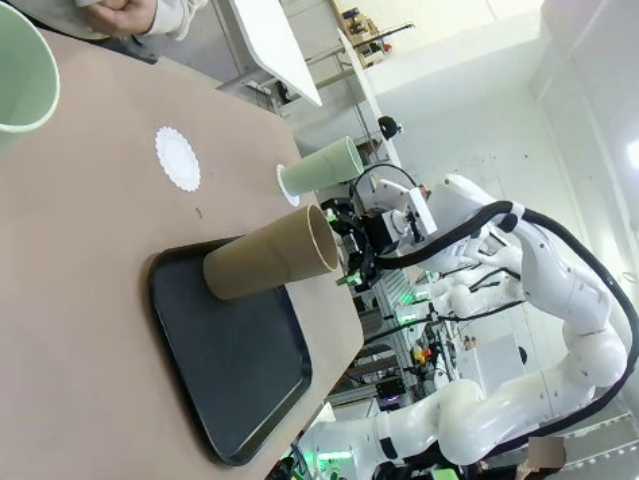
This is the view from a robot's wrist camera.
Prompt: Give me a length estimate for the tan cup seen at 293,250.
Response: around 16.9 cm

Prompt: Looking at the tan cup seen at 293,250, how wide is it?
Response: around 7.1 cm

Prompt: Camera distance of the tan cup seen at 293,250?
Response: around 55.1 cm

